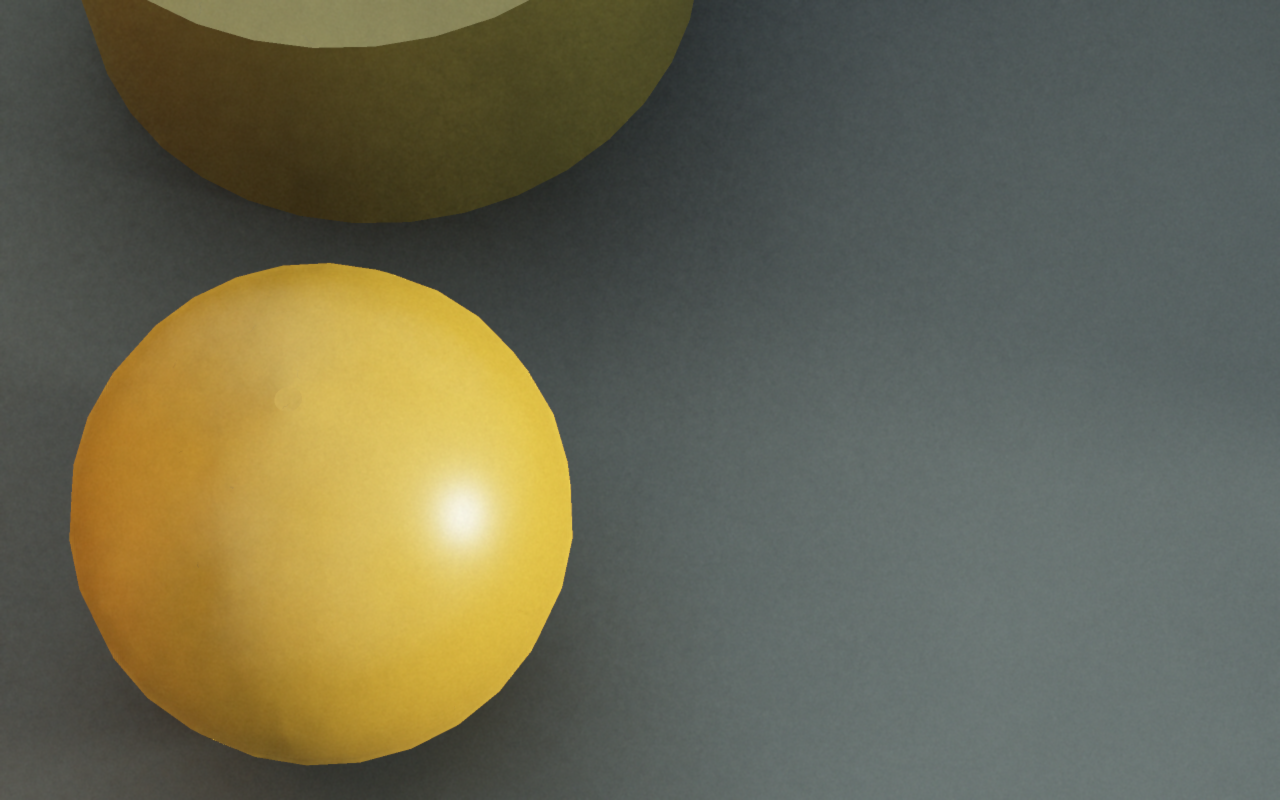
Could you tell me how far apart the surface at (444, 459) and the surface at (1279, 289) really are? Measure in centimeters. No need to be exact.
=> Straight line: 14 cm.
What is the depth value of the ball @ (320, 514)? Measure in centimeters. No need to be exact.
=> Estimated at 36 cm.
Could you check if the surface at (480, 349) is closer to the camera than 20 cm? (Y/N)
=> N.
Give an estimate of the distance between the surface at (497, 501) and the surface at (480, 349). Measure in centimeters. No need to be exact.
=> Roughly 2 cm in a straight line.
